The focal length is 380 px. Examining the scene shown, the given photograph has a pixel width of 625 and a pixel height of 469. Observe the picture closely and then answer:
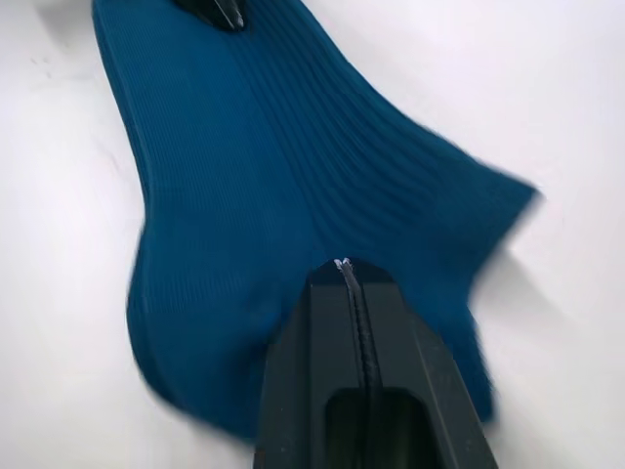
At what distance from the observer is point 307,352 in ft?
0.204

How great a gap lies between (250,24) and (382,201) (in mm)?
102

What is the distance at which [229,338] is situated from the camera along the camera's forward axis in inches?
3.32

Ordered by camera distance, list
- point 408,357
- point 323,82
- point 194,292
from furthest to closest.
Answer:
point 323,82
point 194,292
point 408,357

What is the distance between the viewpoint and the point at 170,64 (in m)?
0.146

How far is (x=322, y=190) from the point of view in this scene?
117 millimetres

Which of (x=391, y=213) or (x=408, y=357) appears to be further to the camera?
(x=391, y=213)

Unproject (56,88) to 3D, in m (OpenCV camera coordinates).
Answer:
(-0.108, -0.061, 0.159)

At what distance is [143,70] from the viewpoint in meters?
0.143

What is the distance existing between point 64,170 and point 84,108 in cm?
3.2

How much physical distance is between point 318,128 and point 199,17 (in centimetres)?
8.8

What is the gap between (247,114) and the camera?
0.136 metres

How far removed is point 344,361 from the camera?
60 mm

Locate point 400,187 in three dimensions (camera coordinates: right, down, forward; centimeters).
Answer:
(2.5, -1.3, 10.9)

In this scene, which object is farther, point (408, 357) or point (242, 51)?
point (242, 51)

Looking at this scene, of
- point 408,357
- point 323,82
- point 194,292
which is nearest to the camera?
point 408,357

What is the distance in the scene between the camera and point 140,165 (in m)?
0.125

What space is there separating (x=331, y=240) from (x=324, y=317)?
0.143ft

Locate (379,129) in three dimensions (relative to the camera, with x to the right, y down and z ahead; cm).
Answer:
(2.1, -3.2, 11.8)

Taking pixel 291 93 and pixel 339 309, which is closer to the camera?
pixel 339 309

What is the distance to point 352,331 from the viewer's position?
6.5cm

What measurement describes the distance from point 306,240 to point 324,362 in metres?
0.053

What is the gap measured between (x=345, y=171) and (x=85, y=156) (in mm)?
99
